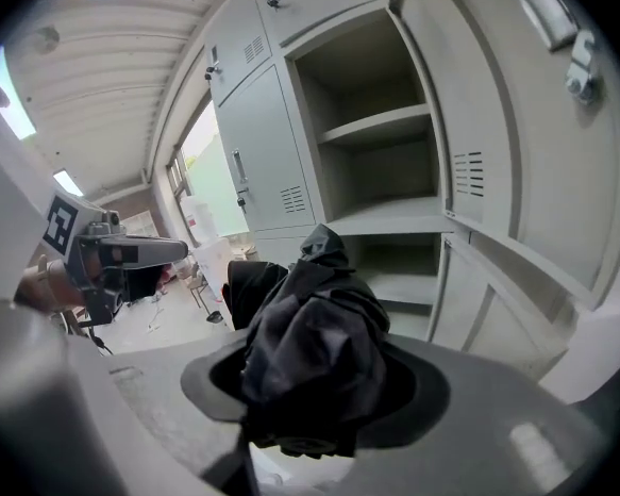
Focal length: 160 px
The estimated depth of the spot at (190, 183) from the camera is 238.8 cm.
The estimated depth of the spot at (215, 146) from the camera is 166.6 cm.
The estimated depth of the spot at (236, 150) from the camera is 43.4 cm.
The estimated depth of the open shelves at (391, 217) from the camera is 30.4 cm.
